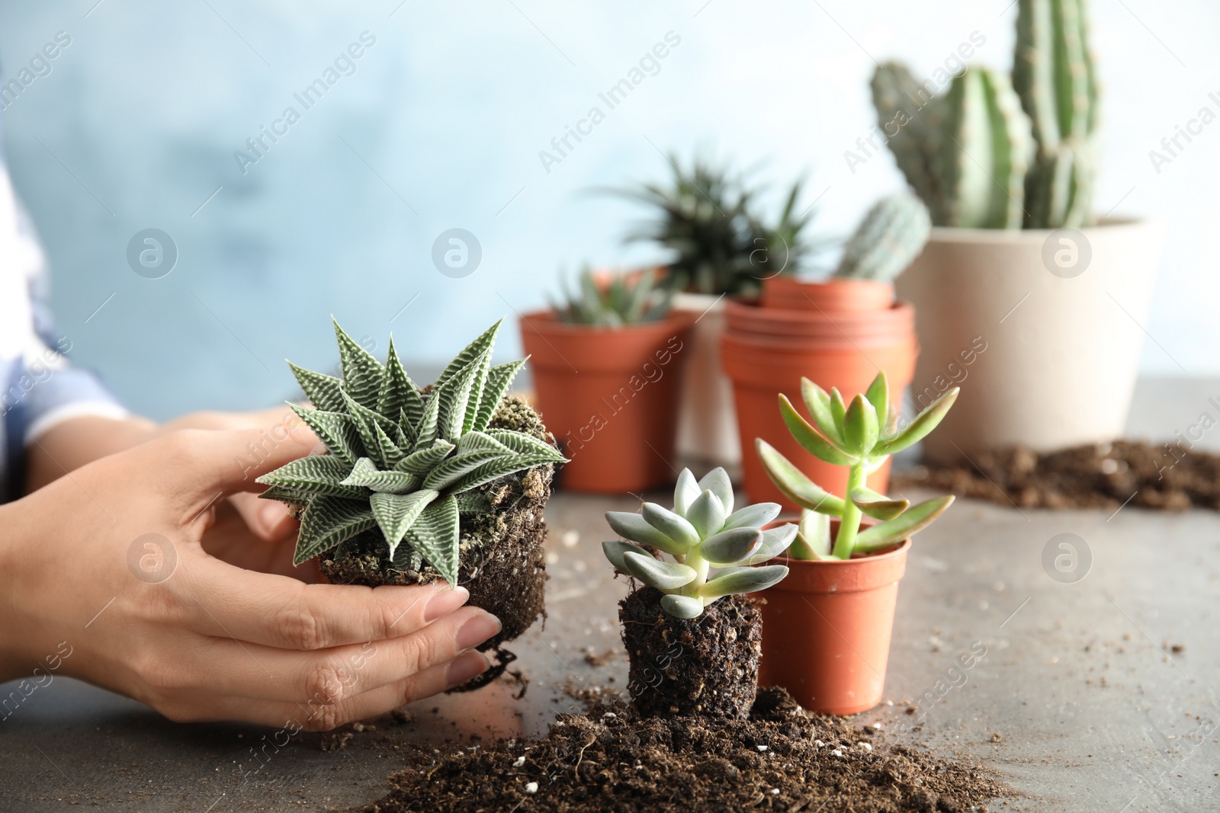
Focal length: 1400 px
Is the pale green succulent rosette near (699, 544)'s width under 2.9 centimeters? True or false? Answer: False.
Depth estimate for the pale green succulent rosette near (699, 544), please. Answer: 48.4 centimeters.
